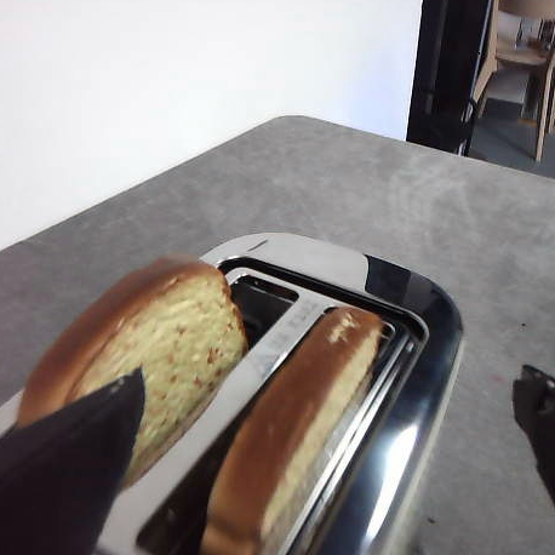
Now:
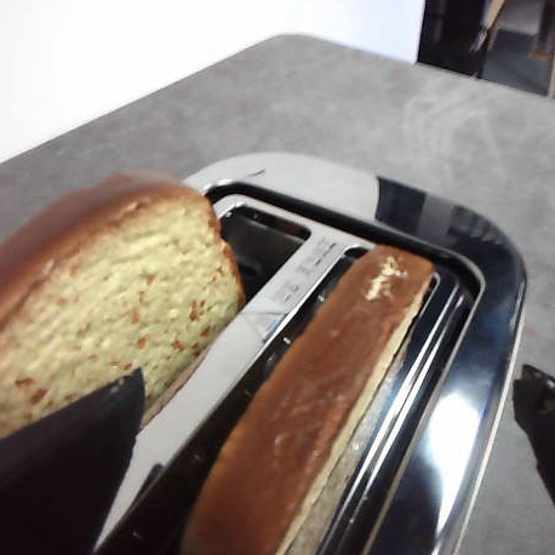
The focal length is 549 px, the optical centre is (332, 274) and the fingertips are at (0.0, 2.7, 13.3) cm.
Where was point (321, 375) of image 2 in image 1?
[298, 390]
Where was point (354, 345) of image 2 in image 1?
[320, 372]
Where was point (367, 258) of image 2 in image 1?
[333, 314]
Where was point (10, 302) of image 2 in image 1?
[96, 347]
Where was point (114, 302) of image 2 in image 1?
[158, 348]
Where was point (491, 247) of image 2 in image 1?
[435, 305]
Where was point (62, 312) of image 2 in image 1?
[126, 354]
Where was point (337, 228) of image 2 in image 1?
[318, 292]
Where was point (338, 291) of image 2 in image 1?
[312, 337]
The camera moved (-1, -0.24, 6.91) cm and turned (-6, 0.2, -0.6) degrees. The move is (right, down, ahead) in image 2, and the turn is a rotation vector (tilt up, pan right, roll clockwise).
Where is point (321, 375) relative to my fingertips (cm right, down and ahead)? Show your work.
Same point in image 1: (298, 390)
Lens distortion: small
With the camera's turn undone = (298, 390) rotated by (6, -0.2, 0.6) degrees = (296, 331)
Shift in y = 331 - 375 = -44 px
Pixels from centre = 331 - 274 = 57 px
Depth = (focal length × move down - pixels from centre × move ahead) / shift = (549 × (-0.24) - 57 × 6.91) / (-44) = (-131.76 - 393.87) / (-44) = -525.63 / (-44) = 11.9 cm
Right of the camera = (x - centre x) × depth / focal length = (321 - 332) × 11.9 / 549 = -0.2 cm
Down from the camera = (y - centre y) × depth / focal length = (375 - 274) × 11.9 / 549 = 2.2 cm
From the fingertips = (right, down, depth) - fingertips = (-0.2, 2.2, 11.9) - (0.0, 2.7, 13.3) = (-0.2, -0.5, -1.4) cm
Would closing now pinch that exact spot? yes
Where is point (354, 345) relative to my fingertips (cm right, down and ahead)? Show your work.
Same point in image 1: (320, 372)
Lens distortion: small
With the camera's turn undone = (320, 372) rotated by (6, -0.2, 0.6) degrees = (318, 313)
Shift in x = 318 - 354 = -36 px
Pixels from centre = 318 - 332 = -14 px
Depth = (focal length × move right - pixels from centre × move ahead) / shift = (549 × (-1) - (-14) × 6.91) / (-36) = (-549 - (-96.74)) / (-36) = -452.26 / (-36) = 12.6 cm
Right of the camera = (x - centre x) × depth / focal length = (354 - 332) × 12.6 / 549 = 0.5 cm
Down from the camera = (y - centre y) × depth / focal length = (345 - 274) × 12.6 / 549 = 1.6 cm
From the fingertips = (right, down, depth) - fingertips = (0.5, 1.6, 12.6) - (0.0, 2.7, 13.3) = (0.5, -1.1, -0.7) cm
Would closing now pinch that exact spot? maybe
